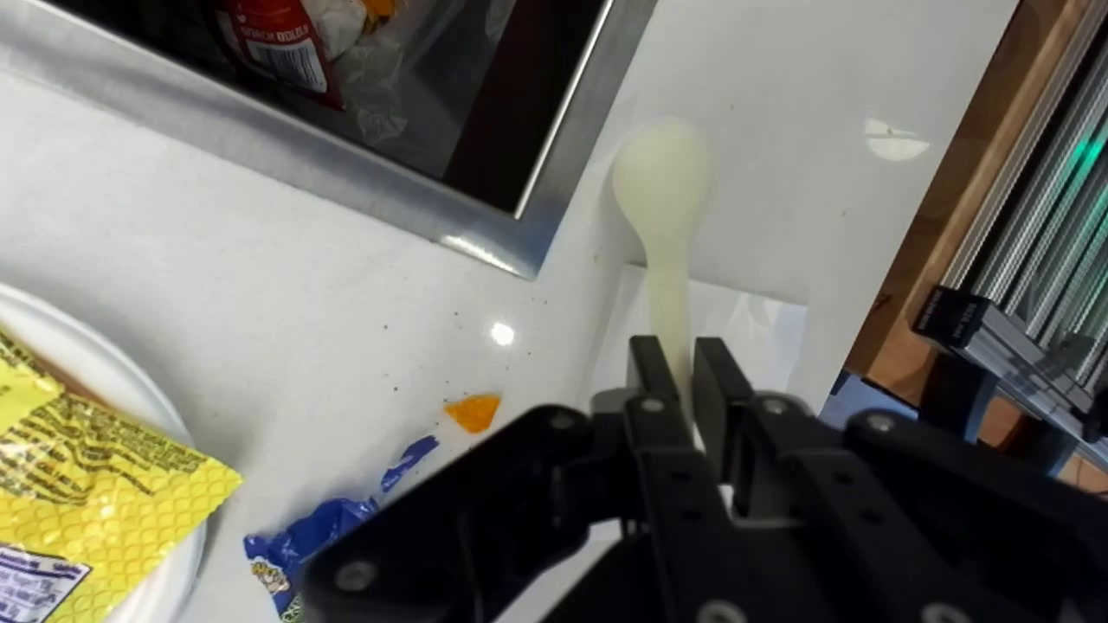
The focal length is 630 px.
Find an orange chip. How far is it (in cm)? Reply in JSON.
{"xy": [473, 413], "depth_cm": 23.6}
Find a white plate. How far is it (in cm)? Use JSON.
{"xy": [165, 407], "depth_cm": 16.9}
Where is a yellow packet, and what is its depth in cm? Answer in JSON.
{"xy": [113, 484], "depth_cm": 16.7}
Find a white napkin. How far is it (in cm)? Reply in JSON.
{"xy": [753, 332], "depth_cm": 29.5}
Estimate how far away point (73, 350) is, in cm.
15.6
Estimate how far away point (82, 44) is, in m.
0.149
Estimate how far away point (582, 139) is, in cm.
22.4
